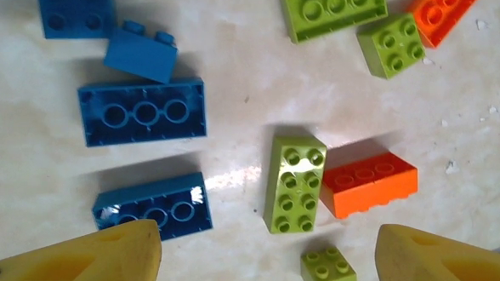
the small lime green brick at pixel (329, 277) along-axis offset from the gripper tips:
0.094 m.
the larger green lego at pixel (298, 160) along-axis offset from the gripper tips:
0.111 m.
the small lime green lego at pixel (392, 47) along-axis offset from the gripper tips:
0.137 m.
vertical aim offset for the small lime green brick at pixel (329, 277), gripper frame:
0.136 m down.
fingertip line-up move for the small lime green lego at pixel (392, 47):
0.077 m to the right, 0.019 m up.
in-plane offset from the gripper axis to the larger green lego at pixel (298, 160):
0.018 m to the right, 0.047 m down.
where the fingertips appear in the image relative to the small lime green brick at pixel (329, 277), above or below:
Above.
